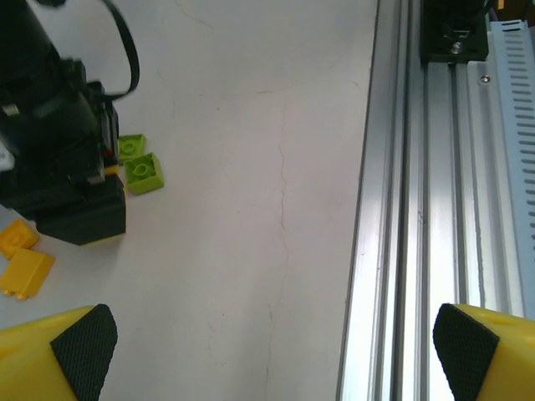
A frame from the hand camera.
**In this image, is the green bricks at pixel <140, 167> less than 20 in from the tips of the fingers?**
yes

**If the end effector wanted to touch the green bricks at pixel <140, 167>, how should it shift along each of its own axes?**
5.2 in left / 1.7 in down / 9.7 in forward

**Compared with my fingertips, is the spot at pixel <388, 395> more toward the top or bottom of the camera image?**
bottom

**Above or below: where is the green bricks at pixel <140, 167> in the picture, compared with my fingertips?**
above

